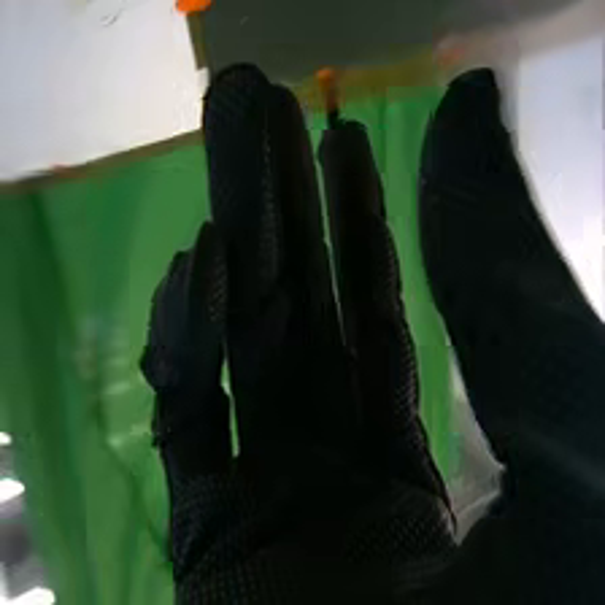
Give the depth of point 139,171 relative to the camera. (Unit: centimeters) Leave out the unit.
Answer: 117.2
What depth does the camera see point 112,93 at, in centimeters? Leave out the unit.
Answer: 23.4
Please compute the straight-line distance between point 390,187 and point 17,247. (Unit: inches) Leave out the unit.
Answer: 57.6
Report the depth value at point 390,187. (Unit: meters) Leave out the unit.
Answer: 1.413
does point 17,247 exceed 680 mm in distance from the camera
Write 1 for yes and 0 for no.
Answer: 1
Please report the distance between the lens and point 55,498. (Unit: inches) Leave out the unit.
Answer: 45.6
